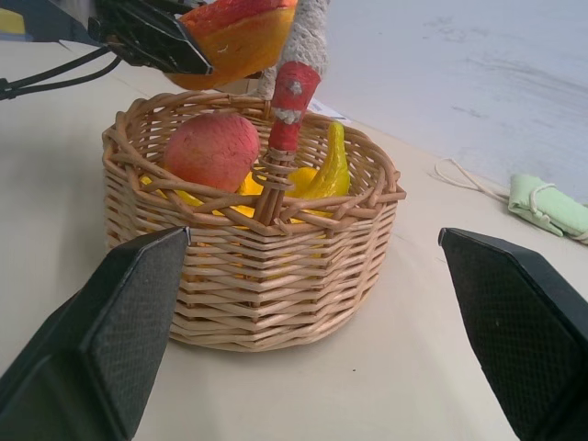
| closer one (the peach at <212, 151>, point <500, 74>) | the peach at <212, 151> |
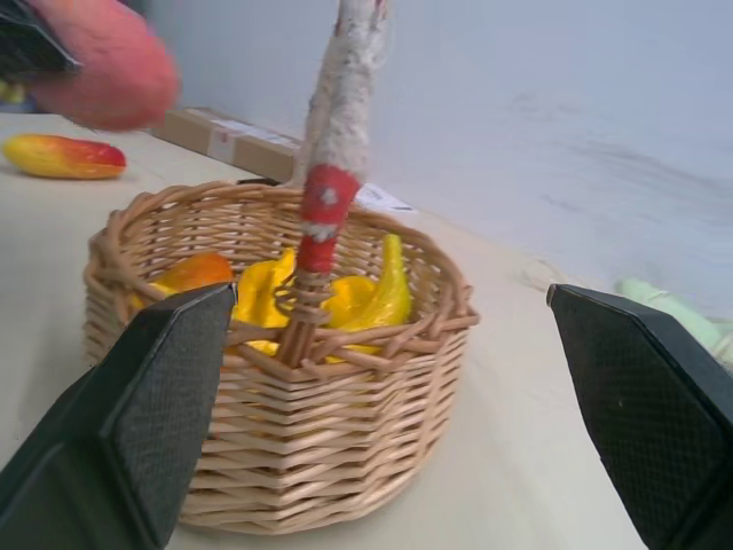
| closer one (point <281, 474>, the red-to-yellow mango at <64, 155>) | point <281, 474> |
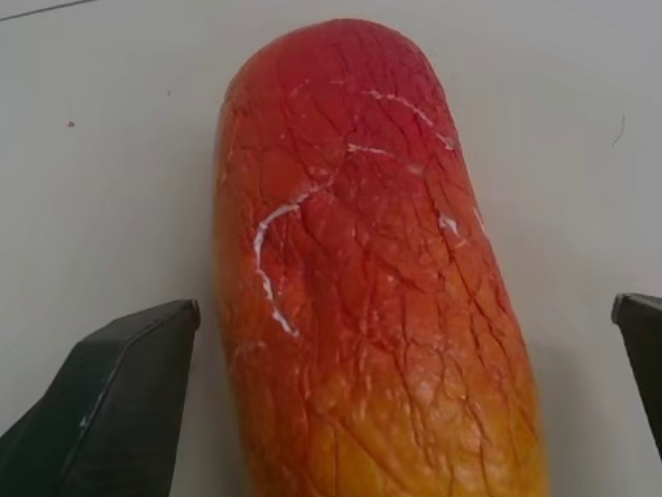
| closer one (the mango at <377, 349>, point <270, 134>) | the mango at <377, 349> |
